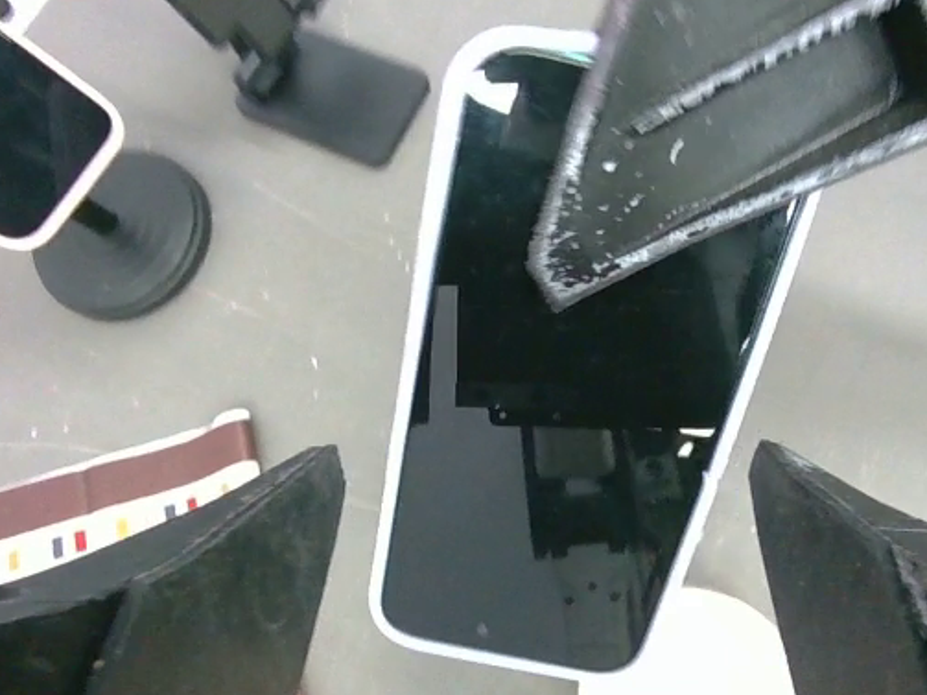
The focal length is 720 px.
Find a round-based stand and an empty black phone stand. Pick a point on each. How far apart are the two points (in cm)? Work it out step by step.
Round-based stand: pixel (126, 233), depth ≈ 43.7 cm
Empty black phone stand: pixel (281, 39), depth ≈ 41.8 cm
Offset across the image ≈ 15.0 cm
Depth offset = 43.7 − 41.8 = 1.9 cm
Straight-line distance = √(offset across the image² + depth offset²) = √(15.0² + 1.9²) = 15.1 cm
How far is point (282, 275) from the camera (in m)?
0.44
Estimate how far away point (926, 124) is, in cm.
11.5
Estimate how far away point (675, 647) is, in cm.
28.3
